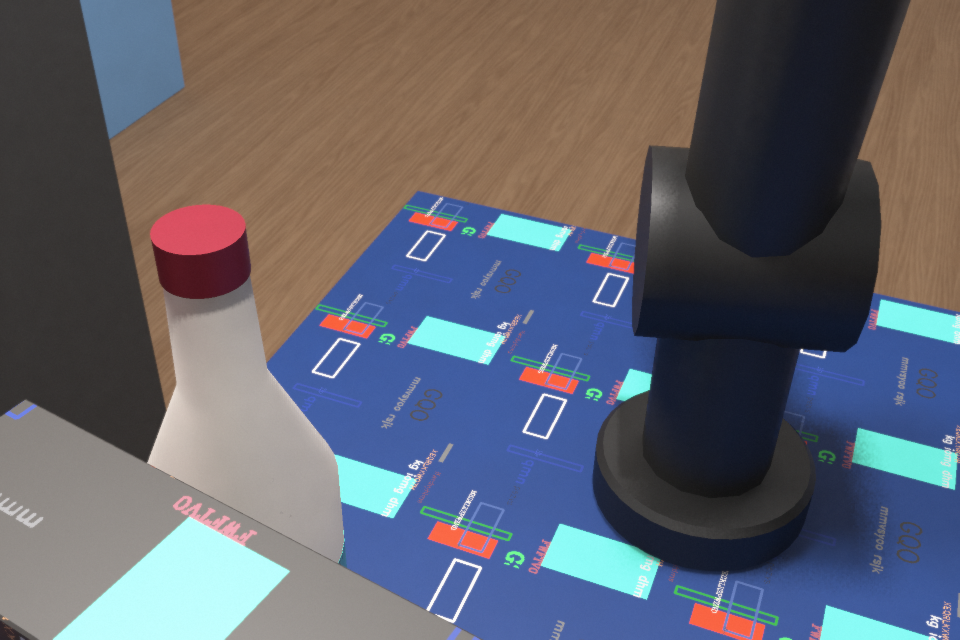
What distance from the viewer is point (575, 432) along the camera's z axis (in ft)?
2.349

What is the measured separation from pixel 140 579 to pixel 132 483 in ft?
0.108

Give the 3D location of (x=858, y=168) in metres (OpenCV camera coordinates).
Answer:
(0.186, -0.074, 0.535)

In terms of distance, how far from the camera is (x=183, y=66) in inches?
102.69

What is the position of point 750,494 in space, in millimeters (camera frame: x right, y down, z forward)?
(155, 100, 626)

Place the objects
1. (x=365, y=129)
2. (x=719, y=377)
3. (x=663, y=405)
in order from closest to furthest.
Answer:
(x=719, y=377) < (x=663, y=405) < (x=365, y=129)

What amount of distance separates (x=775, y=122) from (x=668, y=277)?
0.097m

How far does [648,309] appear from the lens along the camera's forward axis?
0.536m

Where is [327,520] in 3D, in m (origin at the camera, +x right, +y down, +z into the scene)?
(-0.058, 0.076, 0.413)

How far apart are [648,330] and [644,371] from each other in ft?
0.713

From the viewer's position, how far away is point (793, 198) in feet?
1.601

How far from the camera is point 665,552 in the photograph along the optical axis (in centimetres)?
62.1

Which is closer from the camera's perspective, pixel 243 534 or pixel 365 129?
pixel 243 534

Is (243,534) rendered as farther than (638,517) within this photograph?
No

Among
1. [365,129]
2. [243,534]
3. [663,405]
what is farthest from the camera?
[365,129]

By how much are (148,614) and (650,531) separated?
1.342 ft

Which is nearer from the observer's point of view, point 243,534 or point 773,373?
point 243,534

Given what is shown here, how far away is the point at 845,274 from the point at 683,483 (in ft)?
0.551

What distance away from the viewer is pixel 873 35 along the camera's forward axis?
0.428 m

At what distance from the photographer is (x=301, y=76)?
2.576 m

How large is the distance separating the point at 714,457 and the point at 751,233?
0.500 ft

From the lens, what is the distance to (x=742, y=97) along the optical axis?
18.08 inches

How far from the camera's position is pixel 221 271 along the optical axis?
1.135 ft
